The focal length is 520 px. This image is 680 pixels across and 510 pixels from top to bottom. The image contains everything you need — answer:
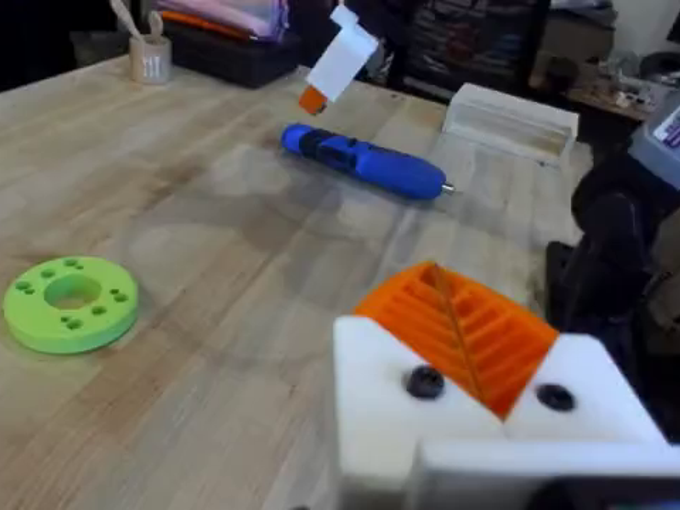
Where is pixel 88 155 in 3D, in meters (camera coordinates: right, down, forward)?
(-0.281, -0.112, 0.561)

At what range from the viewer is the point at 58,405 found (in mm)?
307

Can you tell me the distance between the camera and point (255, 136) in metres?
0.680

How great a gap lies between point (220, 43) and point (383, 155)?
1.224ft

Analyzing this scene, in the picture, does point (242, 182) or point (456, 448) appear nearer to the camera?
point (456, 448)

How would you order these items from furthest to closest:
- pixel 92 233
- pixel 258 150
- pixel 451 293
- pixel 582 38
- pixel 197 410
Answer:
pixel 582 38 > pixel 258 150 > pixel 92 233 > pixel 197 410 > pixel 451 293

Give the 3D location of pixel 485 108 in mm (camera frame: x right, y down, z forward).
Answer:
(221, -225, 810)

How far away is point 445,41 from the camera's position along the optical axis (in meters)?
1.745

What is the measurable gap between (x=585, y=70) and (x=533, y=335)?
192.3 cm

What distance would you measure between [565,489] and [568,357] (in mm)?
47

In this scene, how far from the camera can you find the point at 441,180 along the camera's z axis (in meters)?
0.597

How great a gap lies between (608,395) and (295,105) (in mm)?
744

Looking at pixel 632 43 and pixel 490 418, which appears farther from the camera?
pixel 632 43

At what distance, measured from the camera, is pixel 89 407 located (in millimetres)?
310

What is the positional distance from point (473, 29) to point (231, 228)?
4.911 feet

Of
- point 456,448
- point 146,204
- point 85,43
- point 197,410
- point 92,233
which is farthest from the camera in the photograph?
point 85,43

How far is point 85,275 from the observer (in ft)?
1.235

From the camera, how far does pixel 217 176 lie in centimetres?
57.6

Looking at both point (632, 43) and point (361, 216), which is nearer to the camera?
point (361, 216)

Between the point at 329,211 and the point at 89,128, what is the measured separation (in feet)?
1.040

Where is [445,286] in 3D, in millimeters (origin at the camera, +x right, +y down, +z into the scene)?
(31, 9, 154)

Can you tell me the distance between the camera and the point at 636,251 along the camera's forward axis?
1.424 ft

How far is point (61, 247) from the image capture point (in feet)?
1.397
